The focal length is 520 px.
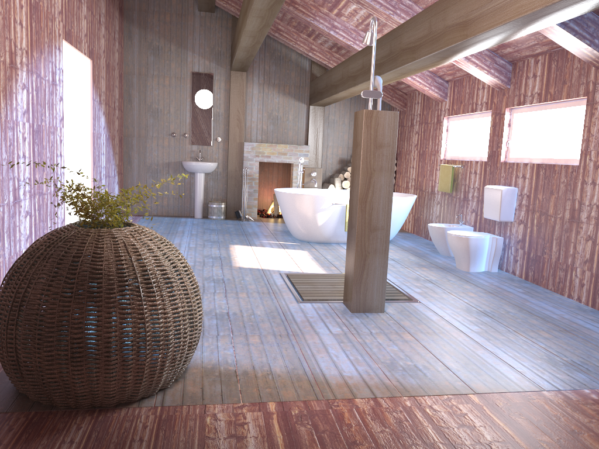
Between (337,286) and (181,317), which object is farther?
(337,286)

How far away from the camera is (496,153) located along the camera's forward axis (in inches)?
228

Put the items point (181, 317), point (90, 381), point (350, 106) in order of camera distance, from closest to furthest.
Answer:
point (90, 381) < point (181, 317) < point (350, 106)

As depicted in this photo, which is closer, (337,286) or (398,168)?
(337,286)

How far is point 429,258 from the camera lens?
20.0 ft

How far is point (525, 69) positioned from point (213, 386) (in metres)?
4.55

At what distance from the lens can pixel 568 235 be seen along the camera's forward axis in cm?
459

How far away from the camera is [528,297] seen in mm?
4522

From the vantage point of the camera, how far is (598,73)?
14.1 feet

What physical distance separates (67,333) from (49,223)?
2.99 meters

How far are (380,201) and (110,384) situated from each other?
7.35 ft

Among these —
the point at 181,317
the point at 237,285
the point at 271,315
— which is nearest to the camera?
the point at 181,317

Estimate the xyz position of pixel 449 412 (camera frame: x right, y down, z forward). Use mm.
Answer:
(692, 867, 2392)

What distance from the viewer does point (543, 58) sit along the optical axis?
5.01m

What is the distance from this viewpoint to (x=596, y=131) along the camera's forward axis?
14.1ft

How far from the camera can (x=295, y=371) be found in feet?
9.04

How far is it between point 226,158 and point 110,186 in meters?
2.07

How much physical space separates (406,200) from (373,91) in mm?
3124

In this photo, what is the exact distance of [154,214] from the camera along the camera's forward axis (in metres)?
8.80

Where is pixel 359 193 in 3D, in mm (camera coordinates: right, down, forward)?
(429, -220, 3715)

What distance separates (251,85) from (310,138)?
1.35 meters

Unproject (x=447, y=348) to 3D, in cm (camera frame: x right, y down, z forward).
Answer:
(91, 77, 321)

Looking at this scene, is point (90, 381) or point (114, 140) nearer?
point (90, 381)
